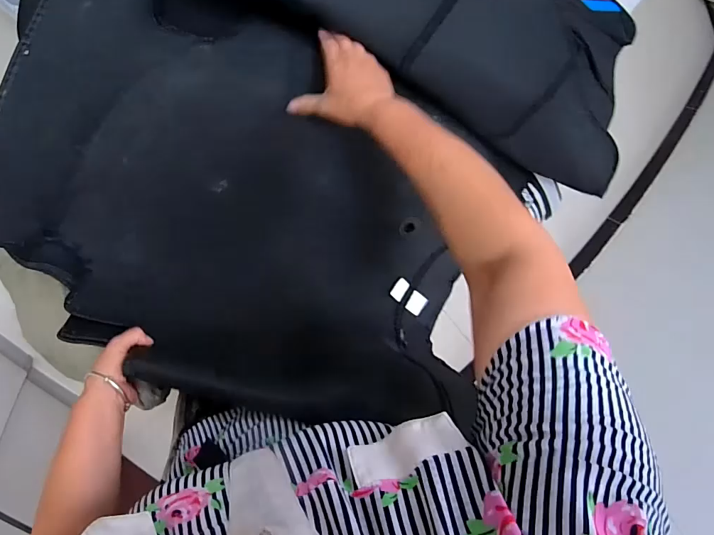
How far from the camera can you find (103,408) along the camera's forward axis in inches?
16.02

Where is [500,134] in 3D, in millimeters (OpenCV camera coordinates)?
(237, -206, 651)

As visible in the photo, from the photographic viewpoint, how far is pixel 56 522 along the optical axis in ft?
0.97

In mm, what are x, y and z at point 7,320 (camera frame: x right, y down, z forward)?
(-1039, 174, 1001)

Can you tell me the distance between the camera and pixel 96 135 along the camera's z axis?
502 mm

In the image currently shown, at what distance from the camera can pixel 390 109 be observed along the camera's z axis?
1.424ft

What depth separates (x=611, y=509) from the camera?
164 millimetres

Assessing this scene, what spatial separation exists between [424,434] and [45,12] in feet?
1.98

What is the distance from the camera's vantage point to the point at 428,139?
408 millimetres

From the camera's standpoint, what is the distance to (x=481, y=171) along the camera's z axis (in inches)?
14.99

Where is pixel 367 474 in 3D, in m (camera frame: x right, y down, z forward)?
(0.012, 0.133, 0.261)

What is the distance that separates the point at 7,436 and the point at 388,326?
3.151 feet

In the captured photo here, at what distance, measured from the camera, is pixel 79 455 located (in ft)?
1.17

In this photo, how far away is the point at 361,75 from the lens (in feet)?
1.58
